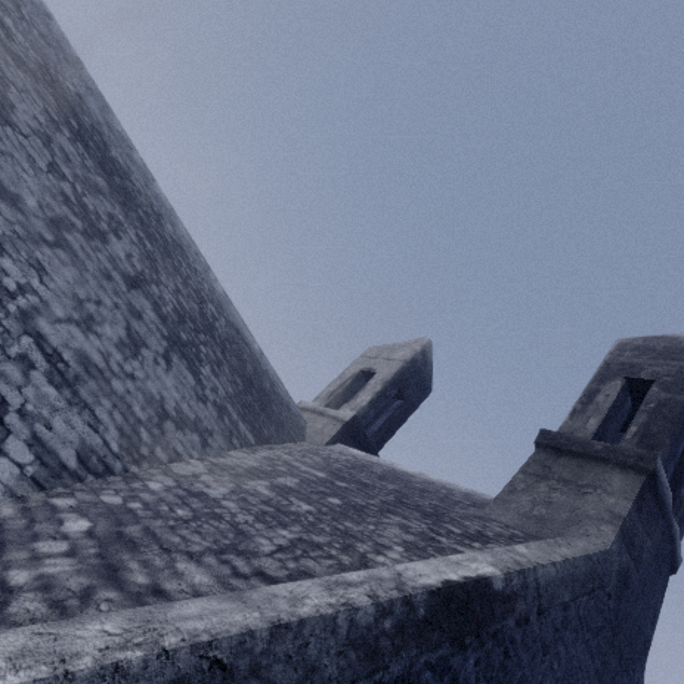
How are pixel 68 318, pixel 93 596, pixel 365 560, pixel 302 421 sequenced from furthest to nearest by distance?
1. pixel 302 421
2. pixel 68 318
3. pixel 365 560
4. pixel 93 596

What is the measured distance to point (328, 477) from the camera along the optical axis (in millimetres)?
5945

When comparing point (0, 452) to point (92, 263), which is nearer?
point (0, 452)

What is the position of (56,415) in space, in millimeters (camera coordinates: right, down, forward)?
(-2456, 639, 4048)

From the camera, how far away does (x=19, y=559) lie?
2.52m

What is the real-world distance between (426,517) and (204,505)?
2.26m

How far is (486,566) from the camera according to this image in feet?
10.5

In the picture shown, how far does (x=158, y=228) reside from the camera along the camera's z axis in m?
7.48

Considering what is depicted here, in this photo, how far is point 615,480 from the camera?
513 cm

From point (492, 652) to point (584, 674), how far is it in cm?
187

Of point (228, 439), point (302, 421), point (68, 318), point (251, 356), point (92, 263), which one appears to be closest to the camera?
point (68, 318)

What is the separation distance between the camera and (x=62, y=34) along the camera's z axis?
7.03 meters

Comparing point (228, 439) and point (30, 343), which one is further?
point (228, 439)

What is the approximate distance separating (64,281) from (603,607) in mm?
6074

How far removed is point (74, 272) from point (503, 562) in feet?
16.1

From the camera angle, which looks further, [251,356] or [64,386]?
[251,356]

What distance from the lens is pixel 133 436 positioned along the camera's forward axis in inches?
191

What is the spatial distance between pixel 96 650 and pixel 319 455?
6.30 metres

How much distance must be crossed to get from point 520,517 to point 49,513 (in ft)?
14.9

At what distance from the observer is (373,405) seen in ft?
33.5

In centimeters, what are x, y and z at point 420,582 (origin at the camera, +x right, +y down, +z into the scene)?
(45, 139, 269)

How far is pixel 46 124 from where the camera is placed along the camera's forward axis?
5.78 metres

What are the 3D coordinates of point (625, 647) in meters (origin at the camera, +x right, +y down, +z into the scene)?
(2.85, 3.08, 4.69)
